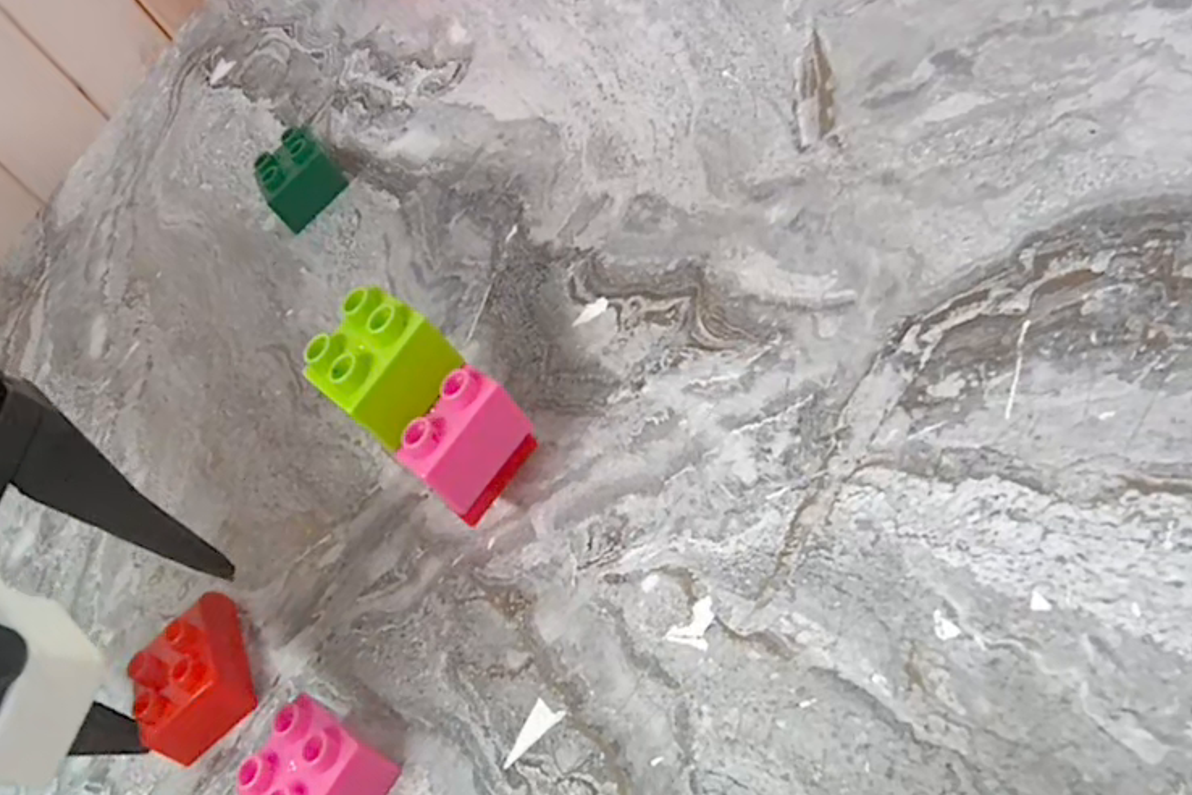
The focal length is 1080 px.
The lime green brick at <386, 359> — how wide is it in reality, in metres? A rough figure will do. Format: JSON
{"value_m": 0.03}
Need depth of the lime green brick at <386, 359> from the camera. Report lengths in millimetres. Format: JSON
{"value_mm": 295}
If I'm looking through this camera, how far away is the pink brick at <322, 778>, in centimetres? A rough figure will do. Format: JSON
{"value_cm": 29}
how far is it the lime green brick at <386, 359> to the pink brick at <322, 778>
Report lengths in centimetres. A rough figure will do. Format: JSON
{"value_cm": 11}
